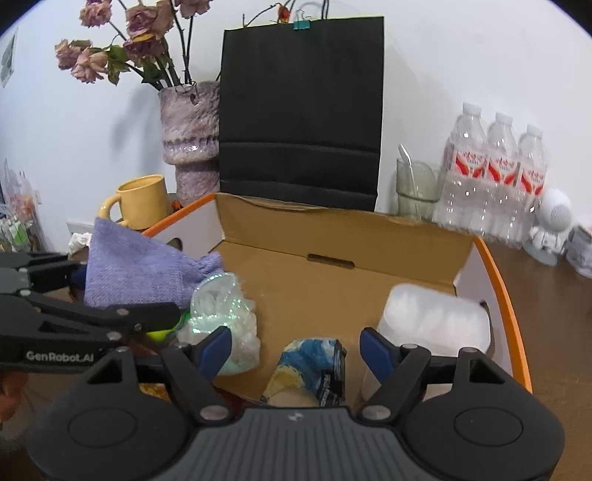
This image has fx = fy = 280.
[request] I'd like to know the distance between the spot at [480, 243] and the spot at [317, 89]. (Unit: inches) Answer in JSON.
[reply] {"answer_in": 11.2}
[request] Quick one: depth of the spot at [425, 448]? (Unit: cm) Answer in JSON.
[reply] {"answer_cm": 4.1}
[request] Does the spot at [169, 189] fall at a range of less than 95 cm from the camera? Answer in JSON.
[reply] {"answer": true}
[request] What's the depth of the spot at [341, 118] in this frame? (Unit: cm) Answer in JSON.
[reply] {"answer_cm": 33.0}
